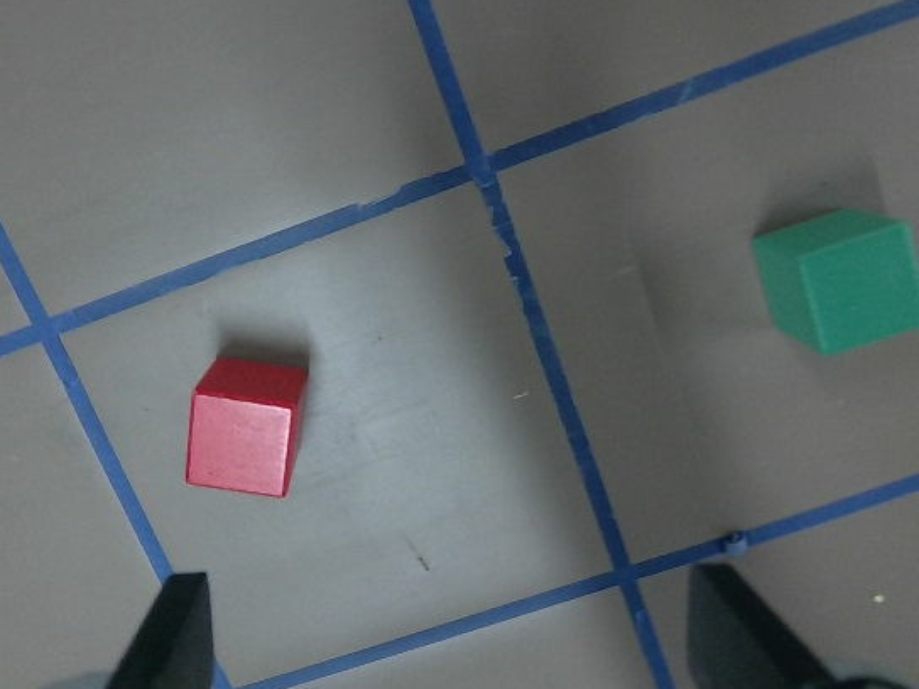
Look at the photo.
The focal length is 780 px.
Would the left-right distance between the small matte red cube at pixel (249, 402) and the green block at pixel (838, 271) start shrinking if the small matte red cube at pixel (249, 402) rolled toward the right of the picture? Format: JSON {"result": "yes"}
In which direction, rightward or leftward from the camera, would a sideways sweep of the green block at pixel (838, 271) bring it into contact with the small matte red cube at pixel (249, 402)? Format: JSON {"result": "leftward"}
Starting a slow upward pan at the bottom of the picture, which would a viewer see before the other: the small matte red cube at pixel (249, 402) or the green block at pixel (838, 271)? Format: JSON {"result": "the small matte red cube"}
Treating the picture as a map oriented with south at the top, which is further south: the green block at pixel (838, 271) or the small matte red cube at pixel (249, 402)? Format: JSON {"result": "the green block"}
